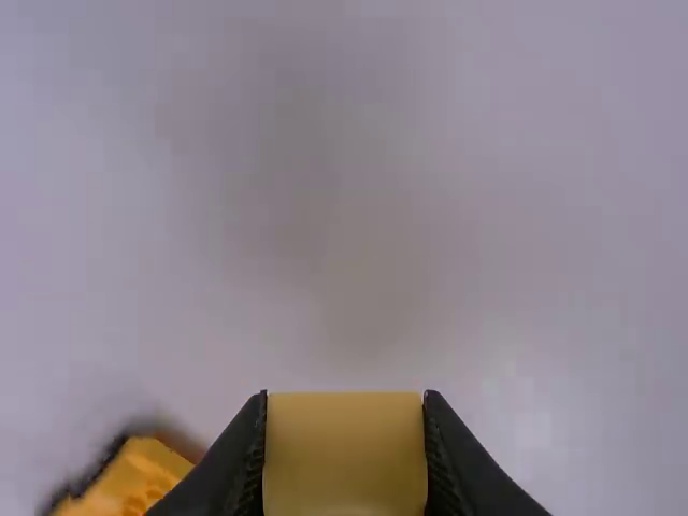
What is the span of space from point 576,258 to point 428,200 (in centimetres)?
5.5

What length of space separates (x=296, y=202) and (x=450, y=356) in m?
0.080

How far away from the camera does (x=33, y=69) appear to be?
0.411 feet

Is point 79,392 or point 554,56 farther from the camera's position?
point 79,392

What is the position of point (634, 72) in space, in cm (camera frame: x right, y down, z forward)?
(8.3, -5.5, 12.0)

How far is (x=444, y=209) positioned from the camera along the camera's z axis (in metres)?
0.136

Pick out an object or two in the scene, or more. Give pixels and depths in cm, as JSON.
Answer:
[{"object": "yellow block", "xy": [344, 458], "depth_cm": 7.8}]

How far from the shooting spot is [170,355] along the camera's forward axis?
0.161m

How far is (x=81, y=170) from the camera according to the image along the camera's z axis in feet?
0.446

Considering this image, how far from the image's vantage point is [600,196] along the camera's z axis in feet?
0.436

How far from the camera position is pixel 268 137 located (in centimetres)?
13.0

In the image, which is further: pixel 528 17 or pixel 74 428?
pixel 74 428

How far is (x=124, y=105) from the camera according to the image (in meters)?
0.128

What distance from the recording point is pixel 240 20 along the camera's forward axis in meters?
0.119

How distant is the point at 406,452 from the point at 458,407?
0.309 ft

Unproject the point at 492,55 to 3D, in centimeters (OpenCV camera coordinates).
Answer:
(4.2, -5.9, 11.9)

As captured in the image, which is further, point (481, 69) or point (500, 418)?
point (500, 418)

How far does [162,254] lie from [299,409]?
8.9 centimetres
